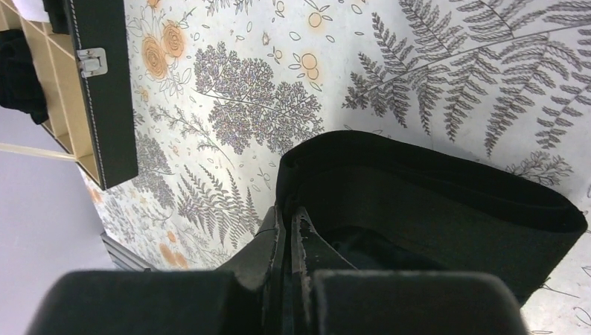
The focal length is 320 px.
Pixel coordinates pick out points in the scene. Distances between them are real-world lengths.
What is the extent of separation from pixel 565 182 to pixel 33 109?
511mm

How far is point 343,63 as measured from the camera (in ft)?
0.612

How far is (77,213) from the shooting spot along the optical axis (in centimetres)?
63.8

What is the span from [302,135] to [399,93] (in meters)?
0.076

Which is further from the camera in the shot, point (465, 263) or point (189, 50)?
point (189, 50)

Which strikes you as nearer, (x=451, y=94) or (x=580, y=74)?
(x=580, y=74)

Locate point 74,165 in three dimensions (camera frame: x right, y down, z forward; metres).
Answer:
(-0.427, -0.004, 0.610)

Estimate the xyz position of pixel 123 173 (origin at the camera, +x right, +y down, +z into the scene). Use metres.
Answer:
(-0.219, 0.007, 0.404)

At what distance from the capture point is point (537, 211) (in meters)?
0.146

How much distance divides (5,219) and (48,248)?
9.4 cm

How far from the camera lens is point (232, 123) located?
10.55 inches

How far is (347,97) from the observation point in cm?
19.3

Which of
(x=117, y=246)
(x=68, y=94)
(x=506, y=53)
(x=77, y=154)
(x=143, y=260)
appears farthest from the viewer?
(x=117, y=246)

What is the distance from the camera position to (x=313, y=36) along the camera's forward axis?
0.628 feet

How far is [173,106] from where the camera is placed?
31.4 centimetres

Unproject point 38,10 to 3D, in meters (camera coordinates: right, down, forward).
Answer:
(-0.221, -0.135, 0.273)

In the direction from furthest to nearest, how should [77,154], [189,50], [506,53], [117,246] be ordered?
[117,246] > [77,154] > [189,50] > [506,53]

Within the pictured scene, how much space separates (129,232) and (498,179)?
0.570m

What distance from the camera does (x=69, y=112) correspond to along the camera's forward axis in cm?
37.1

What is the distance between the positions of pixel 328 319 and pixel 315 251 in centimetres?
6.0

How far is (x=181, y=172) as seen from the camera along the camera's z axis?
35.4 cm

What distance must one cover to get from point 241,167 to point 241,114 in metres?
0.050

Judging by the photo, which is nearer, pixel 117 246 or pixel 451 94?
pixel 451 94
